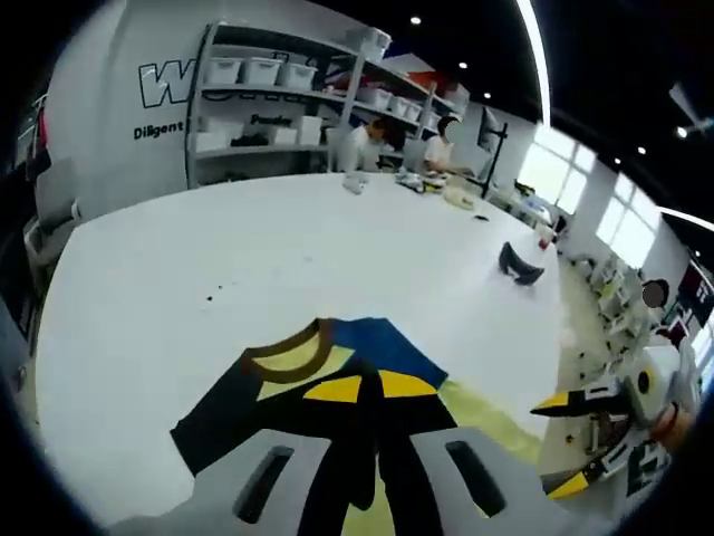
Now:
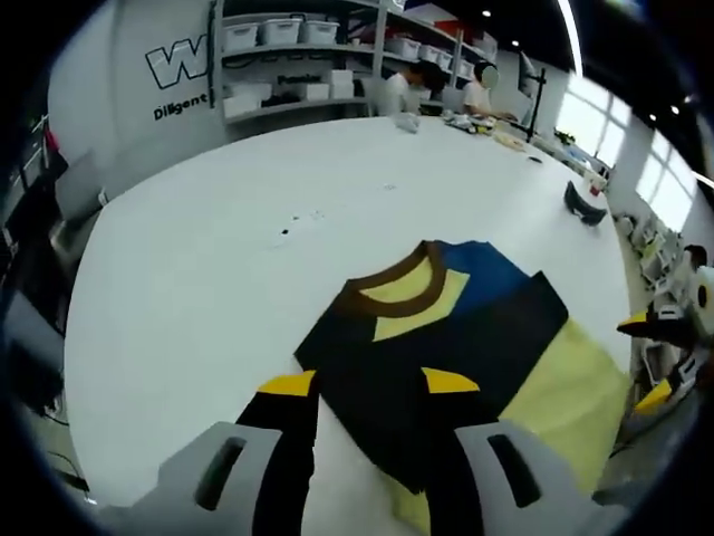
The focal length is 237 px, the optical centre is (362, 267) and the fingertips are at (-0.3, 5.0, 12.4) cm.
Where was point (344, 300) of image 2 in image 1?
[239, 365]
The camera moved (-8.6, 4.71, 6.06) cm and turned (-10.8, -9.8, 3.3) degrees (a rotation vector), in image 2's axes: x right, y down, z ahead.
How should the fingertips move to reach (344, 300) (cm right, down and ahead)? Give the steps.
Match in image 1: (239, 365)
Lens distortion: too large to triangulate
Depth ≈ 24.7 cm
Right of the camera = (x − centre x) × depth / focal length = (344 − 362) × 24.7 / 237 = -1.9 cm
Down from the camera = (y − centre y) × depth / focal length = (300 − 267) × 24.7 / 237 = 3.4 cm
Offset = (right, down, depth) − fingertips = (-1.9, 3.4, 24.7) − (-0.3, 5.0, 12.4) = (-1.6, -1.6, 12.3) cm
Between the fingers? no
